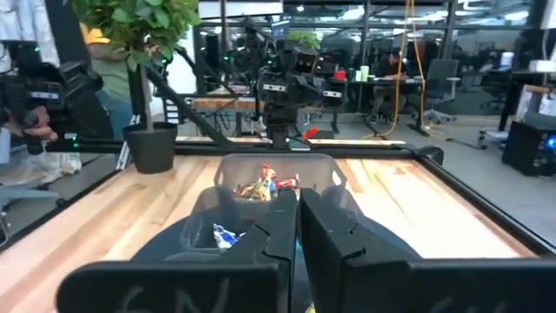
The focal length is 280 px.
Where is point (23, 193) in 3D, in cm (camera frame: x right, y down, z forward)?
(-185.2, 28.3, 204.9)

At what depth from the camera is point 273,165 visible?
0.52m

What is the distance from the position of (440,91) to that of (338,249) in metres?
4.93

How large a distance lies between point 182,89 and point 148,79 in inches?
60.26

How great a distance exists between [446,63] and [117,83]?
430.6cm

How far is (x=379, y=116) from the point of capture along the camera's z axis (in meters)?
4.43

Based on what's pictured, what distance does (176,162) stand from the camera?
2.341ft

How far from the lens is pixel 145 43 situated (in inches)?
21.38

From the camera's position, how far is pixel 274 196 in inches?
18.49

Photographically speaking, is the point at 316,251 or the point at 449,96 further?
the point at 449,96

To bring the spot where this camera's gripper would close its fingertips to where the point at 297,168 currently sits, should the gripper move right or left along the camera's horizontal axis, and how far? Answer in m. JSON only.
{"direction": "right", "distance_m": 0.028}

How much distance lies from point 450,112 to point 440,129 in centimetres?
42.6

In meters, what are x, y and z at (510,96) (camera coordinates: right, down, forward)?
(2.924, -0.732, 3.503)

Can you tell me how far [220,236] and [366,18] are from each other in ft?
15.52

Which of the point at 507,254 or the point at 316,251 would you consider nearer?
the point at 316,251

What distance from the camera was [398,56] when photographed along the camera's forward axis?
427.6 cm

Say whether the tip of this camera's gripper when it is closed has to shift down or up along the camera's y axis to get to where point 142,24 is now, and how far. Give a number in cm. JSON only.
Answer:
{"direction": "up", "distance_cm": 25.0}

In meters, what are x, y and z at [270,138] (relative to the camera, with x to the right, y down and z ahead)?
(-0.016, -0.043, 0.765)

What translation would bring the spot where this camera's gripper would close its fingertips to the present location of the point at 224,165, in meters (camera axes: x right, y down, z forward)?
(-0.101, 0.000, 0.385)

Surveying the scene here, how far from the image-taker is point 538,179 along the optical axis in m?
2.76

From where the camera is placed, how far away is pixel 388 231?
429 millimetres

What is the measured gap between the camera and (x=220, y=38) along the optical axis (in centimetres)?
339.5

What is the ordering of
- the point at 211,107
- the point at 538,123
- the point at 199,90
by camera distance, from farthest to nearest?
the point at 538,123
the point at 199,90
the point at 211,107

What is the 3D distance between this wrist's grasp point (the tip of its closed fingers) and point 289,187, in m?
0.39

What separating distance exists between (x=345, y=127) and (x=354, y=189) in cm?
373.4

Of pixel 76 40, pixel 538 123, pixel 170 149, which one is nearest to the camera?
pixel 170 149

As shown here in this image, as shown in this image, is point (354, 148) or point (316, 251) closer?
point (316, 251)
